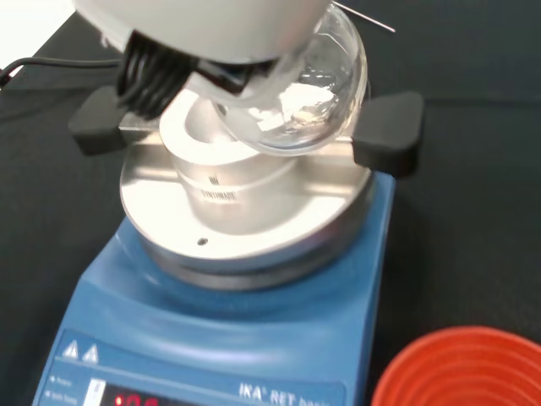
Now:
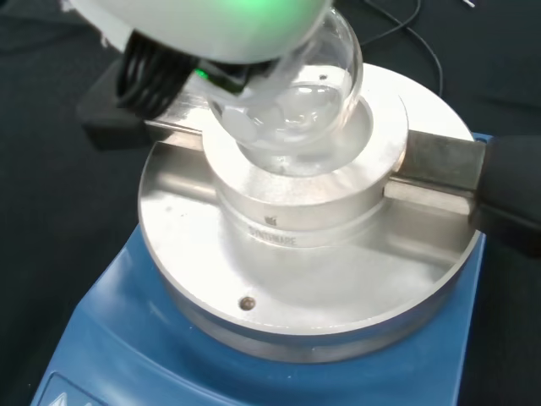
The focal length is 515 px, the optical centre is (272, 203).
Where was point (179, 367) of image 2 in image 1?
[161, 307]
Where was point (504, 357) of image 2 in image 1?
[430, 288]
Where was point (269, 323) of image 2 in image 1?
[219, 252]
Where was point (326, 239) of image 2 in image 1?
[258, 191]
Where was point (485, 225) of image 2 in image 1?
[366, 160]
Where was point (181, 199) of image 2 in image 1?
[152, 182]
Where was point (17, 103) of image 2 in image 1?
[24, 154]
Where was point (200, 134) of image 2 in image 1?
[159, 131]
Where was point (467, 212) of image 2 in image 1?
[351, 154]
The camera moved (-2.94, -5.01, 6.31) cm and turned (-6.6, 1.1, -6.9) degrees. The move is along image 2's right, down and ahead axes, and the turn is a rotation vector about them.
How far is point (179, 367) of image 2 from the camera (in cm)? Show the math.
Same point in image 1: (161, 307)
Lens distortion: small
With the camera's turn undone = (161, 307) rotated by (6.6, -1.1, 6.9) degrees = (144, 232)
Parallax in y = 232 − 367 = -135 px
Pixels from centre = 232 − 203 = 29 px
Depth = (focal length × move down − pixels from centre × move ahead) / parallax = (515 × (-5.01) − 29 × 6.31) / (-135) = (-2580.15 − 182.99) / (-135) = -2763.14 / (-135) = 20.5 cm
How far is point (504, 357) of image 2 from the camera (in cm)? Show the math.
Same point in image 1: (430, 288)
Lens distortion: small
With the camera's turn undone = (430, 288) rotated by (6.6, -1.1, 6.9) degrees = (410, 245)
Parallax in y = 245 − 357 = -112 px
Pixels from centre = 245 − 203 = 42 px
Depth = (focal length × move down − pixels from centre × move ahead) / parallax = (515 × (-5.01) − 42 × 6.31) / (-112) = (-2580.15 − 265.02) / (-112) = -2845.17 / (-112) = 25.4 cm
